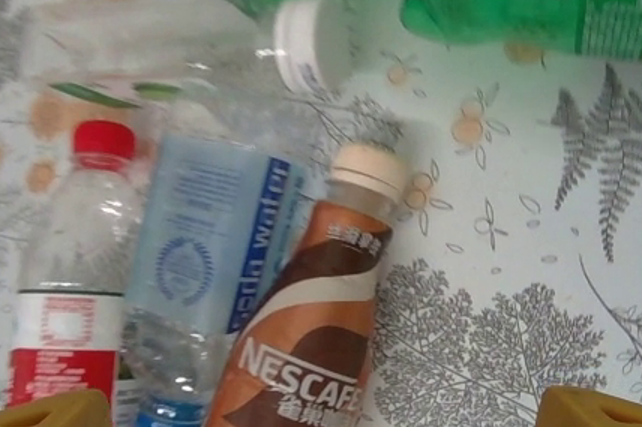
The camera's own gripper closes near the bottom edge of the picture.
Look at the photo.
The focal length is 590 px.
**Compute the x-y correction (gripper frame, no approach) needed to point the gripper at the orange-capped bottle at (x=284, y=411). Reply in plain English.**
To center the orange-capped bottle at (x=284, y=411) on the tool axis, the gripper moves 1.4 centimetres left and 9.1 centimetres down.

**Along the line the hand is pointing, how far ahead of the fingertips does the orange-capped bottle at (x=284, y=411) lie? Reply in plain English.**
Measured along the approach axis, the fingertips are short of the orange-capped bottle at (x=284, y=411) by 9.1 centimetres.

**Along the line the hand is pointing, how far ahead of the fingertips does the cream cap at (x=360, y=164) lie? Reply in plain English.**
Measured along the approach axis, the fingertips are short of the cream cap at (x=360, y=164) by 15.5 centimetres.

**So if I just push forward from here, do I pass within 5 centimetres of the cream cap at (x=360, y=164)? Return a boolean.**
True

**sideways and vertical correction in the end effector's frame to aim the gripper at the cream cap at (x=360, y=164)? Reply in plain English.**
In the tool frame, pointing the fingers straight at the cream cap at (x=360, y=164) calls for a shift of 1.6 centimetres right and 2.0 centimetres down.

